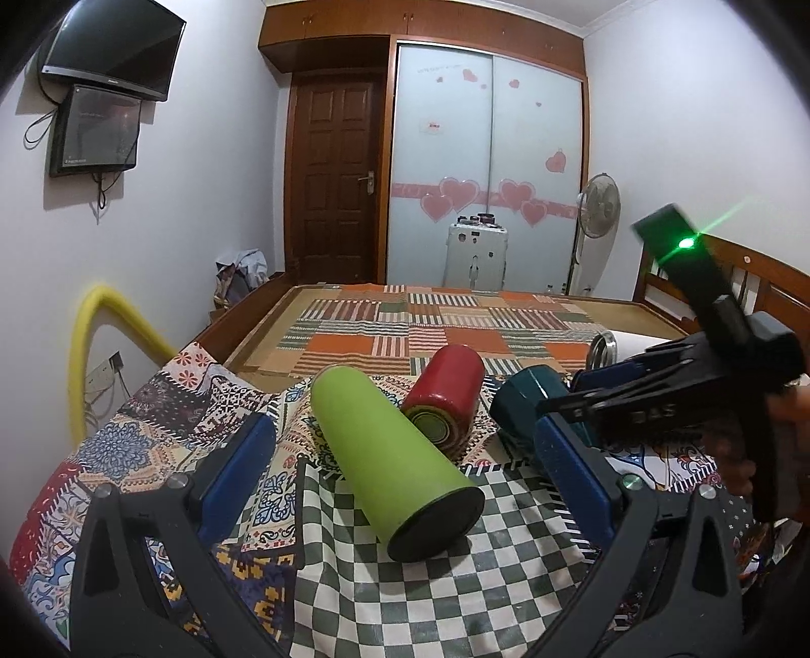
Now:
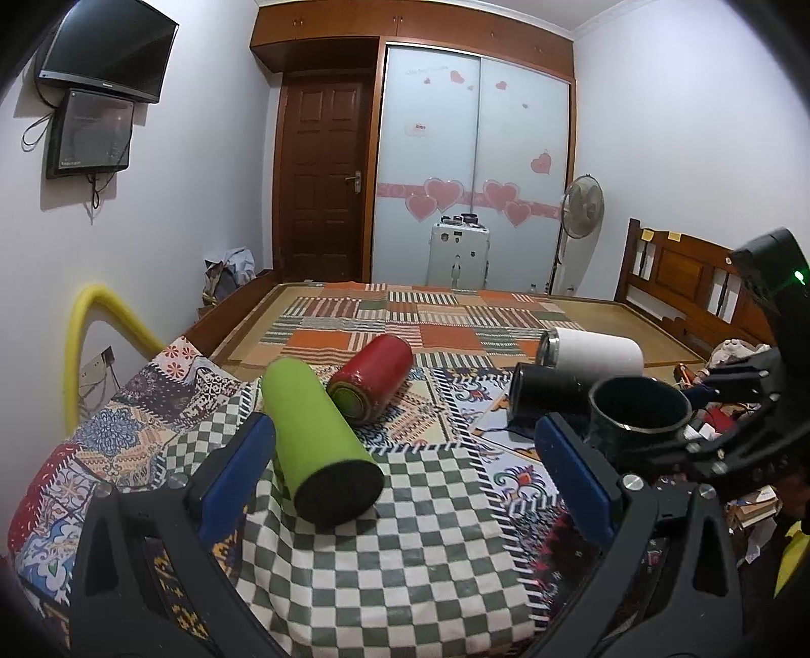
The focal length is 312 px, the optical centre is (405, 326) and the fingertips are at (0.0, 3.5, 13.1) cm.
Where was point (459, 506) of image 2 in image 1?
[537, 534]
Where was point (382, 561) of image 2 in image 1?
[463, 606]
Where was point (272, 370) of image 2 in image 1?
[320, 384]
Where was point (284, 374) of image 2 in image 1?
[337, 390]
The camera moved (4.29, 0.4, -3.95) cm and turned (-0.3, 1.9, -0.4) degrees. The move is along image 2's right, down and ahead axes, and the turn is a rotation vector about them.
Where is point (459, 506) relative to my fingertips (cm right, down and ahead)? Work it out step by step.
Match in image 1: (537, 534)
Lens distortion: too large to triangulate
Depth: about 21.0 cm
Right of the camera: about 4.2 cm
Down from the camera: about 14.0 cm
From the fingertips = (right, down, depth) - fingertips = (4.2, 14.0, 21.0) - (0.0, 3.5, 13.1) = (4.2, 10.5, 7.9) cm
Between the fingers? no
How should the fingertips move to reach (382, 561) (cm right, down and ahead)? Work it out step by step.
Match in image 1: (463, 606)
Lens distortion: too large to triangulate
Depth: about 16.3 cm
Right of the camera: about -1.5 cm
Down from the camera: about 15.6 cm
From the fingertips = (right, down, depth) - fingertips = (-1.5, 15.6, 16.3) - (0.0, 3.5, 13.1) = (-1.5, 12.1, 3.2) cm
Between the fingers? no
